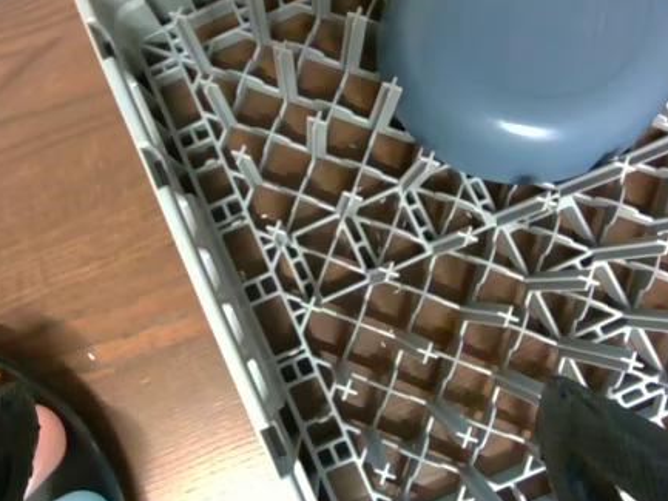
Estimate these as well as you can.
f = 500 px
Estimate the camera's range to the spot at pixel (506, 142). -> 32.9 cm.
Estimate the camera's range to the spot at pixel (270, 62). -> 40.9 cm.
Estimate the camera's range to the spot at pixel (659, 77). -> 32.5 cm.
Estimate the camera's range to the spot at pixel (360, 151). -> 40.4 cm.
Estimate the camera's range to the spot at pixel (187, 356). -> 39.5 cm.
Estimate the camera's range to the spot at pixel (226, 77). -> 40.2 cm.
